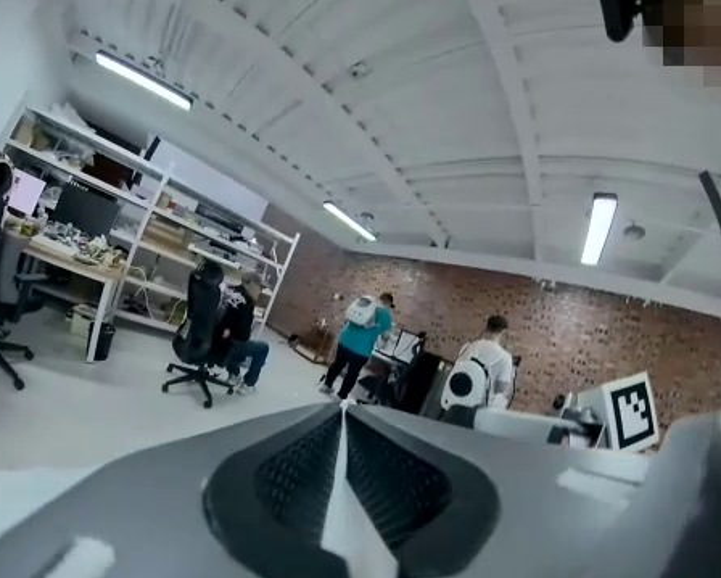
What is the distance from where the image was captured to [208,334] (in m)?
1.44

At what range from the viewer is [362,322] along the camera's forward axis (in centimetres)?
255.9

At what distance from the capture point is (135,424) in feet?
2.97

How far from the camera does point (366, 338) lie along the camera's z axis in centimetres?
258.1

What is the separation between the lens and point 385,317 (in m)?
2.62

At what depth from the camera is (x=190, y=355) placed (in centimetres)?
138.5

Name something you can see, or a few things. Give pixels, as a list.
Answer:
- fabric (348,514)

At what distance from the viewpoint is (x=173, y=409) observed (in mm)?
1205

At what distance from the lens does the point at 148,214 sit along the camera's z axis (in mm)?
1709
